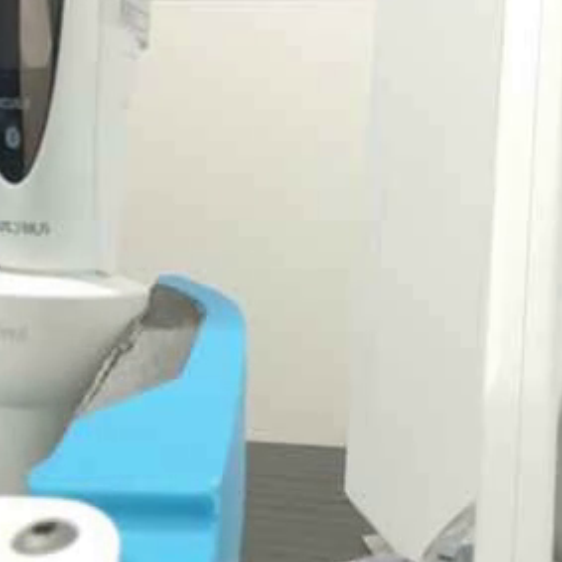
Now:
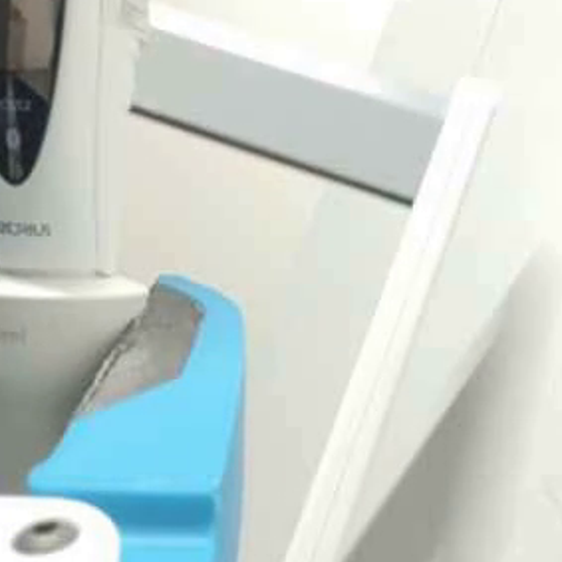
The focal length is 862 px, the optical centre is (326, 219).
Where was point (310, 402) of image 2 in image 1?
[436, 292]
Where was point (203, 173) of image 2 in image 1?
[242, 94]
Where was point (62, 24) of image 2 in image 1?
moved
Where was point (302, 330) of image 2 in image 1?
[400, 215]
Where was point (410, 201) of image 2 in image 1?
out of view
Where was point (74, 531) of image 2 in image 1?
on the gripper
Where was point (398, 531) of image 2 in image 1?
out of view
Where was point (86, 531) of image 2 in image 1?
on the gripper
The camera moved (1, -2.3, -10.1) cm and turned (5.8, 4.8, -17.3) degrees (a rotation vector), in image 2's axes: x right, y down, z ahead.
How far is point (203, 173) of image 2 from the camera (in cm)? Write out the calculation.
Match in image 1: (242, 94)
Lens distortion: small
Corrected for the turn = (242, 94) rotated by (-5.8, -4.8, 17.3) degrees = (199, 150)
Shift in y = 150 - 173 = -23 px
Pixels from centre = 150 - 219 = -69 px
Depth = (focal length * move down - pixels from centre * move ahead) / shift = (862 * (-2.3) - (-69) * (-10.1)) / (-23) = (-1982.6 - 696.9) / (-23) = -2679.5 / (-23) = 116.5 cm
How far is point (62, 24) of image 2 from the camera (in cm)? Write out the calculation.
Match in image 1: it moved, so can't triangulate
Depth ~ 11.6 cm
